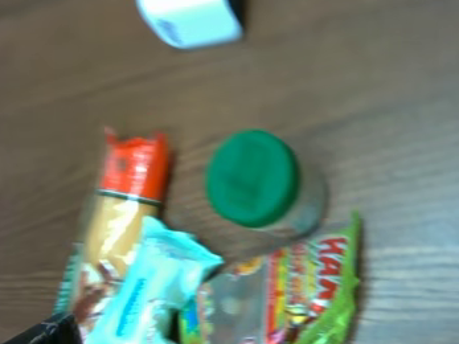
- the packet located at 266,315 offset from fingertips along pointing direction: 148 mm
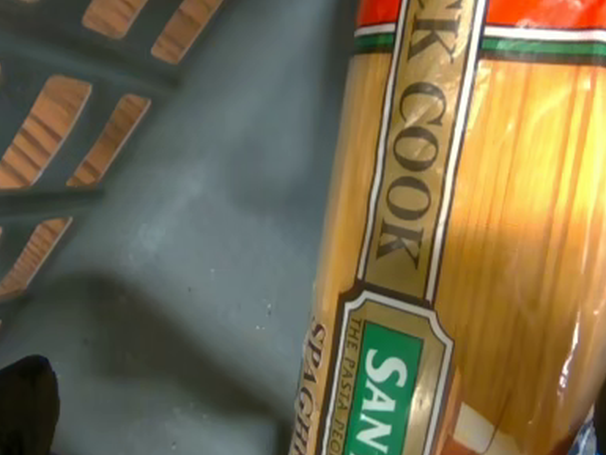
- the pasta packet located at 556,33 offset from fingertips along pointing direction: 12 mm
